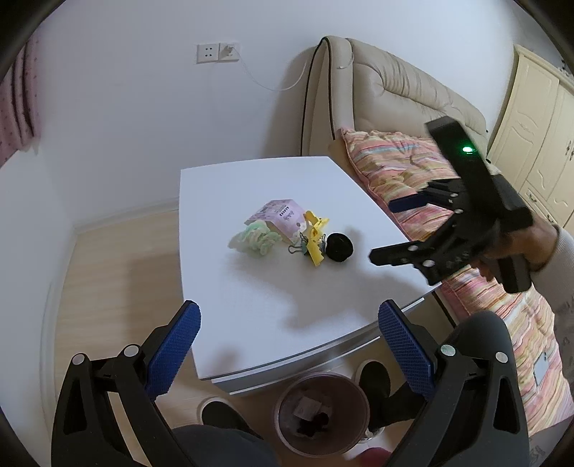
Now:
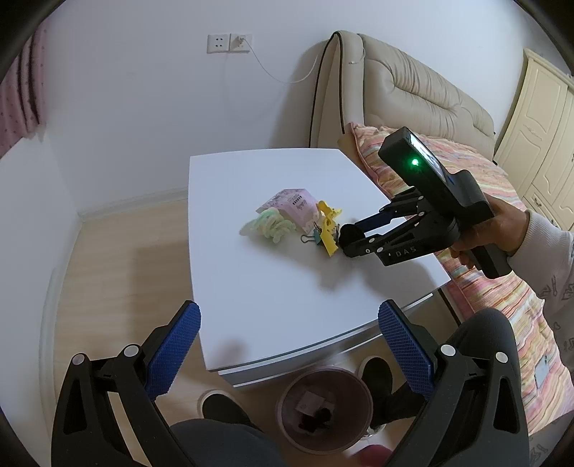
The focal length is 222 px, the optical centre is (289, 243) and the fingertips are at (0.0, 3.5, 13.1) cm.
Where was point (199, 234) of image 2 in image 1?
[190, 244]
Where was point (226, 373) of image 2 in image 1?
[220, 380]
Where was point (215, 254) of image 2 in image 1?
[204, 267]
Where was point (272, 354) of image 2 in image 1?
[267, 360]
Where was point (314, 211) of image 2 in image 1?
[301, 221]
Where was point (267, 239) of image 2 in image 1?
[255, 251]
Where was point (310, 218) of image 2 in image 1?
[297, 228]
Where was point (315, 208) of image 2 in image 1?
[302, 219]
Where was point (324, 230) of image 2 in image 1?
[310, 240]
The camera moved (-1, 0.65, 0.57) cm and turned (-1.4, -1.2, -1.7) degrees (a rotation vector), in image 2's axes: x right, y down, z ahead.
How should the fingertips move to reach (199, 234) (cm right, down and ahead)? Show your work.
Same point in image 1: (190, 244)
Lens distortion: small
Without the rotation = (190, 244) rotated by (1.4, 1.2, 1.7) degrees = (196, 236)
Parallax in x = 196 − 199 = -3 px, too small to triangulate
Depth ≈ 26.4 cm
Right of the camera ≈ -11.4 cm
Down from the camera ≈ -1.2 cm
From the fingertips = (right, down, depth) − fingertips = (-11.4, -1.2, 26.4) − (0.0, 3.5, 13.1) = (-11.4, -4.7, 13.3) cm
If I closed now, would that point be between the fingertips? no
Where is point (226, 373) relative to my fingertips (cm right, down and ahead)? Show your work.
Same point in image 1: (220, 380)
Lens distortion: too large to triangulate
Depth ≈ 20.0 cm
Right of the camera ≈ -6.7 cm
Down from the camera ≈ 13.8 cm
From the fingertips = (right, down, depth) − fingertips = (-6.7, 13.8, 20.0) − (0.0, 3.5, 13.1) = (-6.7, 10.3, 6.9) cm
If I closed now, would that point be between the fingertips? no
